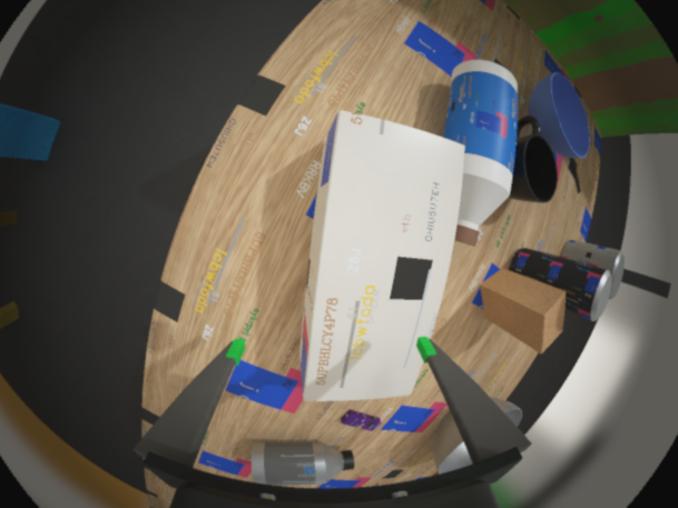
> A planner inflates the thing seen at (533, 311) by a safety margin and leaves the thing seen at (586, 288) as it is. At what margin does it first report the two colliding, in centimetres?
approximately 0.6 cm
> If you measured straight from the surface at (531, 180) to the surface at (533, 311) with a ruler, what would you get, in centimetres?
approximately 15.6 cm
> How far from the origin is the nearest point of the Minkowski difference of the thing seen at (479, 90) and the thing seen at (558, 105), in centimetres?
approximately 6.6 cm
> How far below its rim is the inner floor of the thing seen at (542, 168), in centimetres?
approximately 5.0 cm
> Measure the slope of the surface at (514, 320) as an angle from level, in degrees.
approximately 90 degrees
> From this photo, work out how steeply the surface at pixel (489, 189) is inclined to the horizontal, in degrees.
approximately 35 degrees
